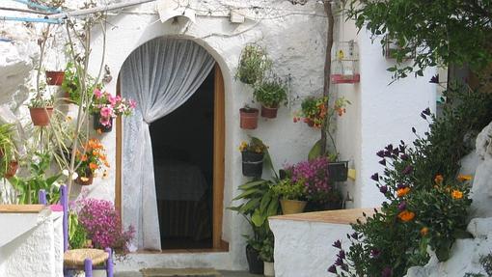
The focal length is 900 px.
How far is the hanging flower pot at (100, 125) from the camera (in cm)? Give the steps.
Opposite edges: (98, 113), (98, 131)
Real size ~ 19.1 cm
Apparent size = 131 - 113 = 18 px
Distance from the camera = focal length * real size / apparent size = 900 * 19.1 / 18 = 955.0 cm
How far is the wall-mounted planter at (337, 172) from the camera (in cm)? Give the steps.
Opposite edges: (338, 161), (338, 182)
Real size ~ 21.7 cm
Apparent size = 182 - 161 = 21 px
Distance from the camera = focal length * real size / apparent size = 900 * 21.7 / 21 = 930.0 cm
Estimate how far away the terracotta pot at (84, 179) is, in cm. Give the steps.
Opposite edges: (75, 181), (93, 178)
Real size ~ 19.1 cm
Apparent size = sqrt((93 - 75)**2 + (181 - 178)**2) = 18 px
Distance from the camera = focal length * real size / apparent size = 900 * 19.1 / 18 = 955.0 cm
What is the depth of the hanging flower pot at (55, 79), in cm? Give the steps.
Opposite edges: (45, 77), (64, 77)
Real size ~ 18.1 cm
Apparent size = 64 - 45 = 19 px
Distance from the camera = focal length * real size / apparent size = 900 * 18.1 / 19 = 857.4 cm
